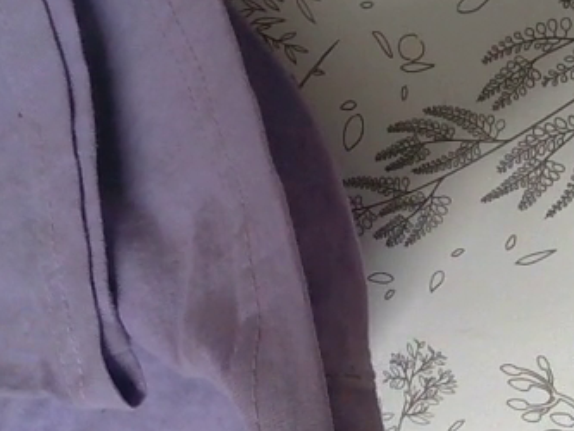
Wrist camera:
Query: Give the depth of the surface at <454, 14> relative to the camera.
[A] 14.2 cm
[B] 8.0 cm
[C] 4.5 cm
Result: A
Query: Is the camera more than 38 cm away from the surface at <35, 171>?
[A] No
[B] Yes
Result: A
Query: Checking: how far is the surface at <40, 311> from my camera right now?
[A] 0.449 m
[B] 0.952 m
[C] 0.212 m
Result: C
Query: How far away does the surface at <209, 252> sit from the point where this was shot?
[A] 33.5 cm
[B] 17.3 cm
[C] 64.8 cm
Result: B
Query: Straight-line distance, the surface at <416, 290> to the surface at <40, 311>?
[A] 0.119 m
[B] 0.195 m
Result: A
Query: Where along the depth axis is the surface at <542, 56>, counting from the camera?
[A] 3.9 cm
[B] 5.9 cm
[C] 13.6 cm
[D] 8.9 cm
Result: C
